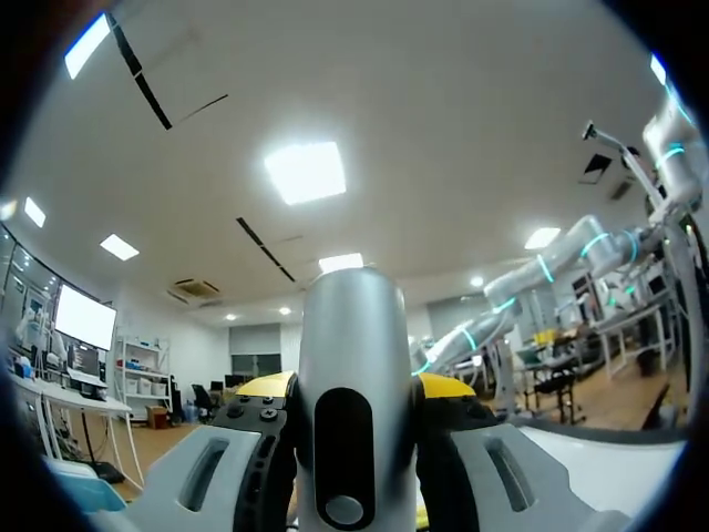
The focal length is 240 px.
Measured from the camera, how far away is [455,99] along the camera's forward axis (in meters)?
1.282

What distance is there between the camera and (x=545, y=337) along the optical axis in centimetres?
338.5

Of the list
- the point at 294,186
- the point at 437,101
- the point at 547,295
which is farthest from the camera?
the point at 547,295

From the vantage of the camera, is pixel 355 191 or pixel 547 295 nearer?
pixel 355 191

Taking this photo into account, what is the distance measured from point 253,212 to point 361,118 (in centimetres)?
141.9

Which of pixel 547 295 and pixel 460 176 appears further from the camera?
pixel 547 295

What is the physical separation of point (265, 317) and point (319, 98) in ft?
15.185

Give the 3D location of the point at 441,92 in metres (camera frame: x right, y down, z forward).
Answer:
(0.586, -1.315, 1.239)

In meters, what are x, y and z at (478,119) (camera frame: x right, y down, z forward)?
(0.966, -1.277, 1.433)

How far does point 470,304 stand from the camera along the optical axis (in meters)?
5.088

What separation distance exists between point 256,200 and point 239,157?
532 millimetres

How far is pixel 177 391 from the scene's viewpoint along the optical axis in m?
3.190

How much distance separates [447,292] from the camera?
502.7 centimetres

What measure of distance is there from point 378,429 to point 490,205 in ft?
10.010

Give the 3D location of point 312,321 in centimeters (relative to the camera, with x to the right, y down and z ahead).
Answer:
(-2.0, 2.0, 9.5)

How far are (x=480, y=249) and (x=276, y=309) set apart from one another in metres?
4.017

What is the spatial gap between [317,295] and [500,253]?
173.09 inches

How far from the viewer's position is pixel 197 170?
1512mm

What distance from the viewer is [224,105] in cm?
108.9

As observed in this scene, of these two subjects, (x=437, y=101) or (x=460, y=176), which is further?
(x=460, y=176)

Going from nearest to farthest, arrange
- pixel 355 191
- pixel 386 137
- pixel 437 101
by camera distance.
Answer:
pixel 437 101 → pixel 386 137 → pixel 355 191

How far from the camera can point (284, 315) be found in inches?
194.14

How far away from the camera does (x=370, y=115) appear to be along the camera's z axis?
1429mm
